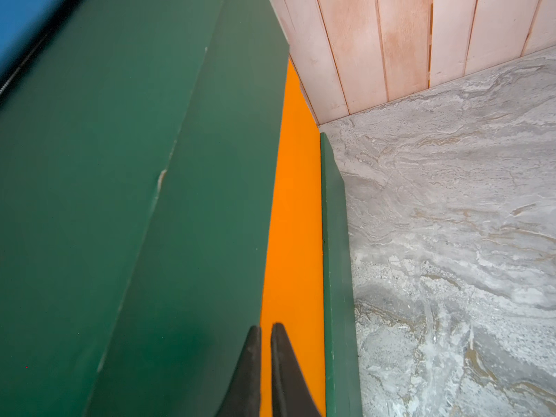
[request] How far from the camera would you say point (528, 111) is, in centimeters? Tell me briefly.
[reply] Point (528, 111) is at a depth of 32.4cm.
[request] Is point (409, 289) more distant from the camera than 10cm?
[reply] Yes
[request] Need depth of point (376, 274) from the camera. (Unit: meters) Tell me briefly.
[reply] In camera coordinates, point (376, 274) has a depth of 0.332m.
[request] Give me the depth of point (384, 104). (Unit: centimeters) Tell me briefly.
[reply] Looking through the camera, point (384, 104) is about 46.2cm away.
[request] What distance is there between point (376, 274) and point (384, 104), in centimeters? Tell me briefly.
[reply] From point (376, 274) to point (384, 104) it is 31.3cm.
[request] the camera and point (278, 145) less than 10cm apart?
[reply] No
